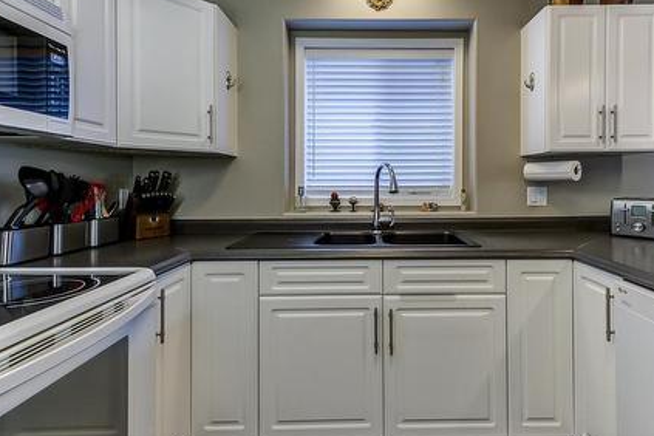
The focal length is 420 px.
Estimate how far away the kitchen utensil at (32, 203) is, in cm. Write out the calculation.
Edges: (36, 166), (20, 227)
Actual size ~ 23.1 cm
Size in pixels = sqrt((36 - 20)**2 + (227 - 166)**2) = 63 px
Distance = focal length * actual size / size in pixels = 420 * 23.1 / 63 = 154.0 cm
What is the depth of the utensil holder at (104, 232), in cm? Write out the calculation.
Edges: (88, 231), (119, 231)
Actual size ~ 13.7 cm
Size in pixels = 119 - 88 = 31 px
Distance = focal length * actual size / size in pixels = 420 * 13.7 / 31 = 185.6 cm
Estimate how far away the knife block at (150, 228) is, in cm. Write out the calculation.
Edges: (134, 226), (170, 226)
Actual size ~ 17.9 cm
Size in pixels = 170 - 134 = 36 px
Distance = focal length * actual size / size in pixels = 420 * 17.9 / 36 = 208.8 cm
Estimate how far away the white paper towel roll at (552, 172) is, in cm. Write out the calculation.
Edges: (522, 171), (582, 170)
Actual size ~ 31.0 cm
Size in pixels = sqrt((582 - 522)**2 + (171 - 170)**2) = 60 px
Distance = focal length * actual size / size in pixels = 420 * 31.0 / 60 = 217.0 cm
